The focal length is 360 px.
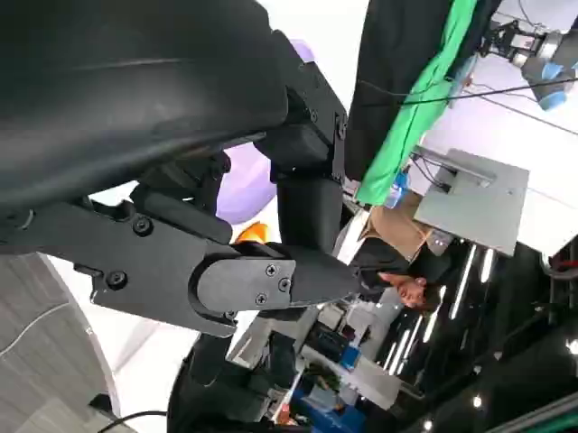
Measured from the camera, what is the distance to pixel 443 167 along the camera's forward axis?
1.482 metres

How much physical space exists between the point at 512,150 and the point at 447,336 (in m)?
3.865

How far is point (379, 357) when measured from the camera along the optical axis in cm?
579.4

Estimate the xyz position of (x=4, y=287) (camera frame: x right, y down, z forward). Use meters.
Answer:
(-0.825, 0.199, 1.002)

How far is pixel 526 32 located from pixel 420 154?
0.578 meters

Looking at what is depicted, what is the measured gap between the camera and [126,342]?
1.148 feet

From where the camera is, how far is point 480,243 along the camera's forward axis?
1218 millimetres

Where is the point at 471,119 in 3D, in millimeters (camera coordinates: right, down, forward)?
(1009, -560, 2001)

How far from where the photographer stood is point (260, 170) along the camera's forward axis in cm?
43.4

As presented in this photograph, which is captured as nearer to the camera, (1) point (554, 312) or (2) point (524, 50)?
(2) point (524, 50)

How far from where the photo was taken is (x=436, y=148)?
2.209m

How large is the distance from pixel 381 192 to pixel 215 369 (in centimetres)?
80.8

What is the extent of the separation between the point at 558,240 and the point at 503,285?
2393 mm

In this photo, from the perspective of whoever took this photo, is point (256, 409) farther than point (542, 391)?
No

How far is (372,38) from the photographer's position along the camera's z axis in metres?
0.704

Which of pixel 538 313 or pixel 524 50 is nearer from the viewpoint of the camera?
pixel 524 50

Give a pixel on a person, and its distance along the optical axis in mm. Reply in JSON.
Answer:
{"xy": [407, 290], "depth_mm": 1977}

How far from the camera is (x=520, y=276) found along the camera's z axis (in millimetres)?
4077
